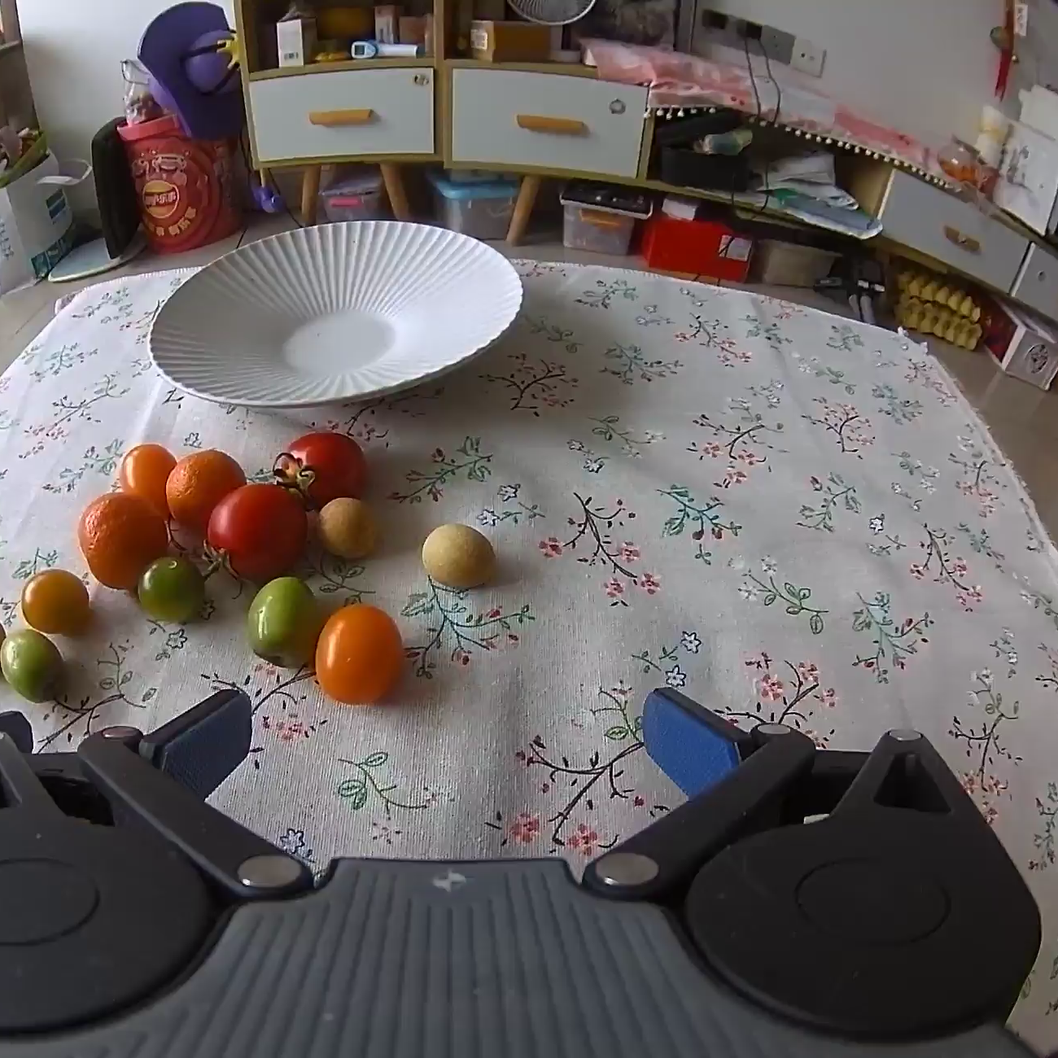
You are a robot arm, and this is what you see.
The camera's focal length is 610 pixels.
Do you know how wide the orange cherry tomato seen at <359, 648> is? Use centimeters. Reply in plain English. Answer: The orange cherry tomato seen at <359, 648>: about 2.9 centimeters.
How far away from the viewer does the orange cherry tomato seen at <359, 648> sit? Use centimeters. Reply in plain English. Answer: About 19.7 centimeters.
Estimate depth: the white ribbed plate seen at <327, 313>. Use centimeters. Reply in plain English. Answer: Roughly 35.3 centimeters.
